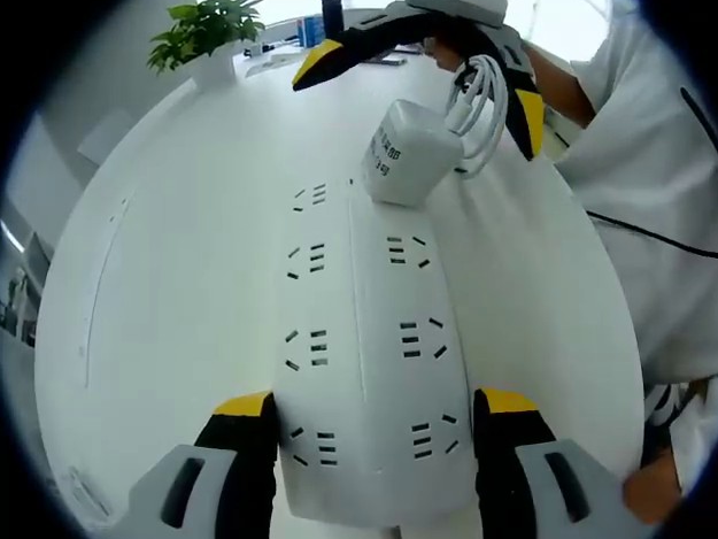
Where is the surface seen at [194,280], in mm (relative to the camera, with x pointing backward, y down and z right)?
(-155, 7, -126)

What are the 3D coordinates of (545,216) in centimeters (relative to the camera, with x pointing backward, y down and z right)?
(-16.5, -4.9, 16.3)

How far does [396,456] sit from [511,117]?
18.5cm

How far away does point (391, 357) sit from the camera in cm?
9.3

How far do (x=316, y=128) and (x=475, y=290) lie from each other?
0.756 feet

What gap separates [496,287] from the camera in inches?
5.44

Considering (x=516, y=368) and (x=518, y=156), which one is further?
(x=518, y=156)

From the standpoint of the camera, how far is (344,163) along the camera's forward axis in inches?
7.79

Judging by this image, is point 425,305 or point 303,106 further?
point 303,106

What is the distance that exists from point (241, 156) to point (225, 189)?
0.052 meters

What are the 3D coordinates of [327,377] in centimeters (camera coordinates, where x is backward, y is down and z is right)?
(-9.1, 4.4, -1.3)

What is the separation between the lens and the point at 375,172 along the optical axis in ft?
0.395

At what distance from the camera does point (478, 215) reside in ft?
0.544

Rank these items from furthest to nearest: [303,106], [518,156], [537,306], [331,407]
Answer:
1. [303,106]
2. [518,156]
3. [537,306]
4. [331,407]

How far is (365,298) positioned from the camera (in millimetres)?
105

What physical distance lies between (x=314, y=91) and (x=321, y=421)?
41.0cm

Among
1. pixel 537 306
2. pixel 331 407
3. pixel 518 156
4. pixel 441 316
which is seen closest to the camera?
pixel 331 407

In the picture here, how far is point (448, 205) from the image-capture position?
171 mm

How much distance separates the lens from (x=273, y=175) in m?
0.200

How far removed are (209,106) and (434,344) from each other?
0.585 meters

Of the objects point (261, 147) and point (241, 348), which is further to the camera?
point (261, 147)

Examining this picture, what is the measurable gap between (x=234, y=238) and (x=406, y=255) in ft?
0.428

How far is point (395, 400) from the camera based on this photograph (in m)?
0.085
